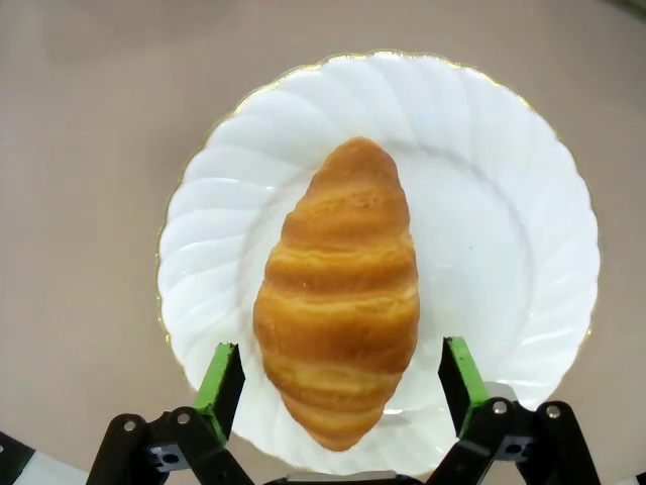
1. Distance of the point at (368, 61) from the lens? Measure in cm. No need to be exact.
13 centimeters
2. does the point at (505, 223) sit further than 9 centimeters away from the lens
yes
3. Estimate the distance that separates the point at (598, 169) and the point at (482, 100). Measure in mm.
82 millimeters
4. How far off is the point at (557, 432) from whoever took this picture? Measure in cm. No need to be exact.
7 centimeters
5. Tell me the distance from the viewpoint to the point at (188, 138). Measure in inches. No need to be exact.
6 inches
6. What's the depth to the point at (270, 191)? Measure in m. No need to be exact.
0.15 meters
